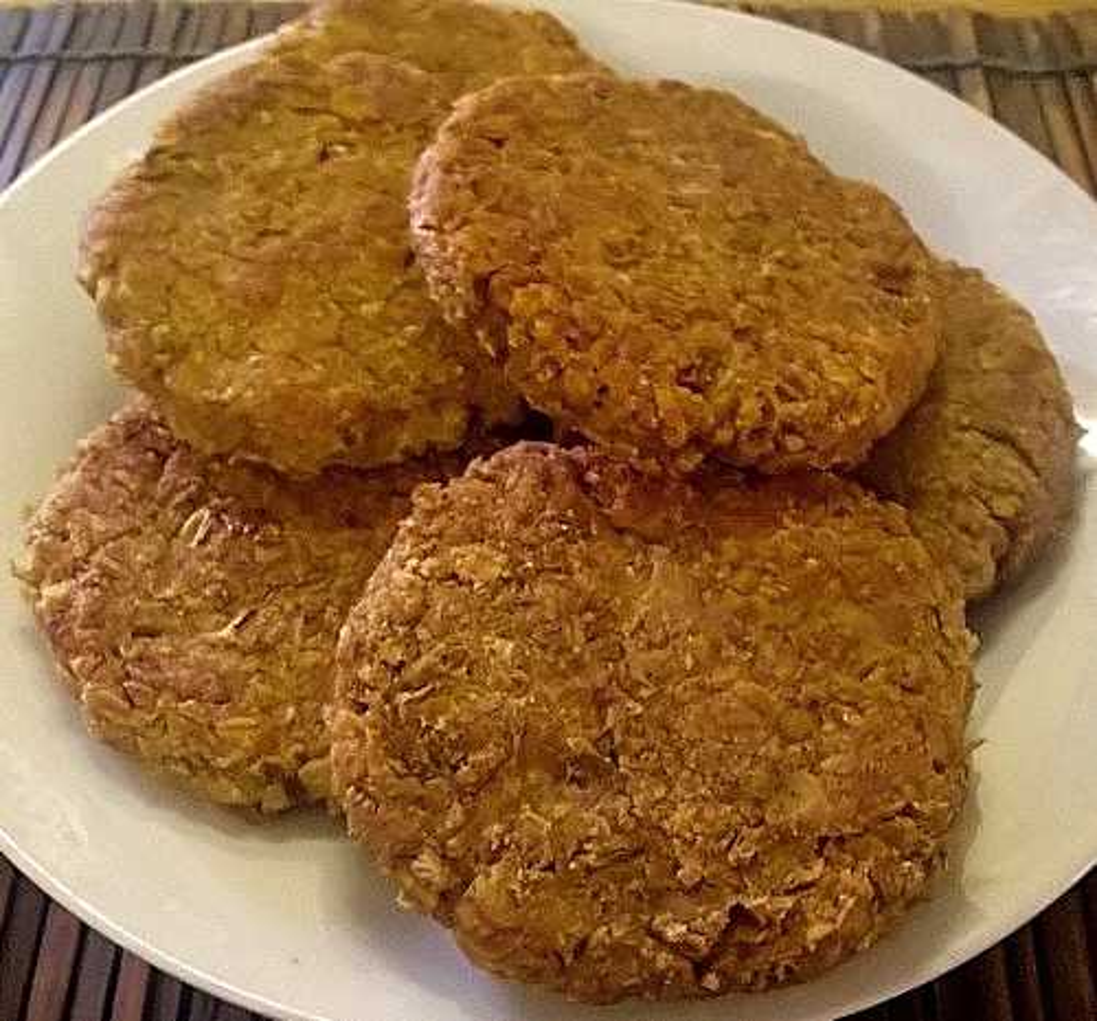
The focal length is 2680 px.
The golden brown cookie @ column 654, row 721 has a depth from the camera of 386 mm.
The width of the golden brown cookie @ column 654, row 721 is 90 mm.
